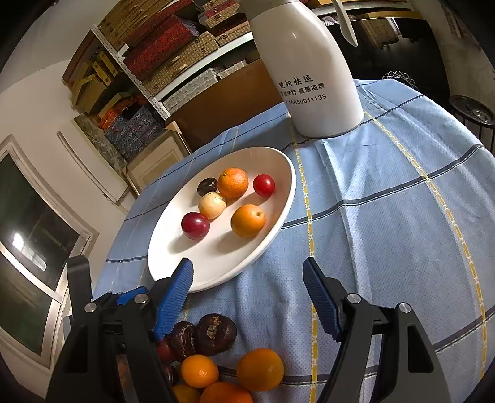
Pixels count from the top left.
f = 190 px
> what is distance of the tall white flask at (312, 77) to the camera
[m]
0.216
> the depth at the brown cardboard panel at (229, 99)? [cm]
96.7
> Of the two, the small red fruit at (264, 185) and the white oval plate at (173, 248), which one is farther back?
white oval plate
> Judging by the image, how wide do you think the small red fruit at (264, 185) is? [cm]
2.9
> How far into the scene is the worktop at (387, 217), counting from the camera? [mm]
153
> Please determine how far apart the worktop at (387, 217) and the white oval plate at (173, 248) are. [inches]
11.9
